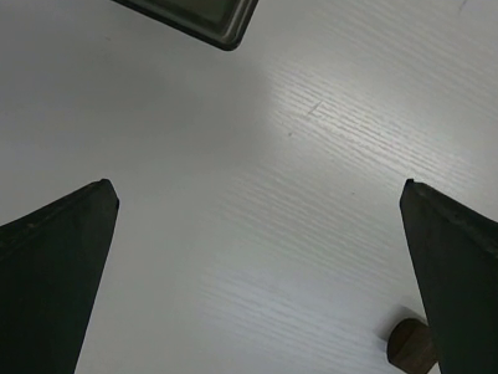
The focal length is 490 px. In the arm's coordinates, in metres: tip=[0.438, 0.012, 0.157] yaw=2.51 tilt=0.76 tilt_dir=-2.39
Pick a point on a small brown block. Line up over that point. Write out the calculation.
Small brown block: pixel (410, 347)
Spot straight below the gripper: (225, 132)
Error right in the picture ≈ 0.117 m
Error up in the picture ≈ -0.146 m
Picture right, in the arm's axes = (cos(yaw), sin(yaw)) = (cos(2.51), sin(2.51)) = (-0.807, 0.590)
Picture up, in the arm's axes = (-sin(yaw), cos(yaw)) = (-0.590, -0.807)
Move = error right · picture right + error up · picture up = 0.117 · (-0.807, 0.590) + (-0.146) · (-0.590, -0.807) = (-0.008, 0.187) m
Goal = tip + move = (0.438, 0.012) + (-0.008, 0.187) = (0.430, 0.199) m
Length of the move = √((-0.008)² + 0.187²) = 0.187 m
Lined up already (within 0.02 m)? 0.187 ≥ 0.02, so no
